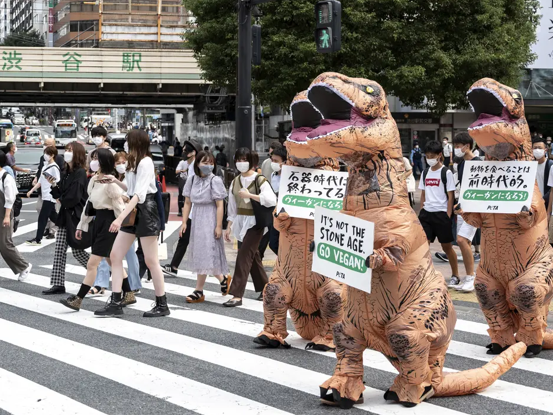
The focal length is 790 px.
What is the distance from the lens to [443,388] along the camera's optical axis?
5520mm

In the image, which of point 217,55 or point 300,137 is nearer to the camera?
point 300,137

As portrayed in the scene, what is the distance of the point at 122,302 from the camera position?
9.24 m

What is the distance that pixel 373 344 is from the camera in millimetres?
5386

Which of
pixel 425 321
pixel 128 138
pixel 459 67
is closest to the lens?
pixel 425 321

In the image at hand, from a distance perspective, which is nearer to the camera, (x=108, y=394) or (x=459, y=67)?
(x=108, y=394)

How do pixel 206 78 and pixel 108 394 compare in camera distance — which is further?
pixel 206 78

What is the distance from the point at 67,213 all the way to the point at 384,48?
12.5 m

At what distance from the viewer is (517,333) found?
22.2ft

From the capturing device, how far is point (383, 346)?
17.6 ft

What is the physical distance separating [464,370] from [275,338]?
188cm

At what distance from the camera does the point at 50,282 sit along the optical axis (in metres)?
10.4

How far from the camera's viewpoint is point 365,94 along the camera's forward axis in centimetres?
530

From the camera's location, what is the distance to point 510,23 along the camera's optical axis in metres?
22.4

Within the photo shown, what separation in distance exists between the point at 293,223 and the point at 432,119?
3169 centimetres

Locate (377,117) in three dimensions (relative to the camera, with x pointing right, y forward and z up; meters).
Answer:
(0.68, 5.36, 0.61)

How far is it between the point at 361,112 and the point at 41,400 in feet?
9.91

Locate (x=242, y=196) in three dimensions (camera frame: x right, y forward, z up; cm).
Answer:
(-37, 864, 12)

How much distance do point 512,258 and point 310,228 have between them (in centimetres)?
176

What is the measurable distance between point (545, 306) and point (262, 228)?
3.29 m

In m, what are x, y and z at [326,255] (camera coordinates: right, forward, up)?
(0.35, 5.54, -0.34)

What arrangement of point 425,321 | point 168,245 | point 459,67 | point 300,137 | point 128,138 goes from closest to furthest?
point 425,321 < point 300,137 < point 128,138 < point 168,245 < point 459,67

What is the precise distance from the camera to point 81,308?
9162mm
